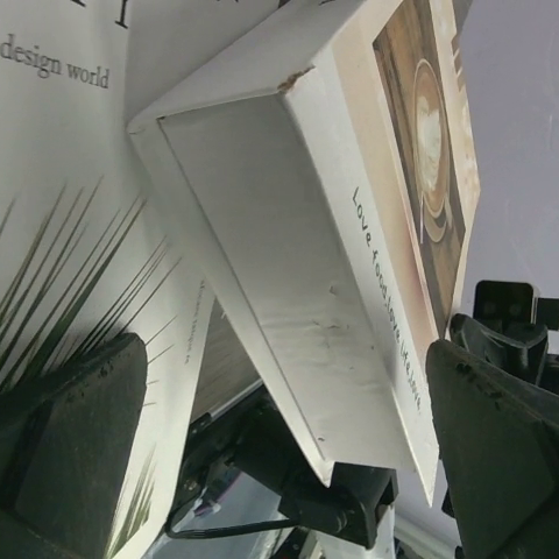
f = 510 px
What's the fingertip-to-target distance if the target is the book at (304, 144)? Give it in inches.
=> 2.6 inches
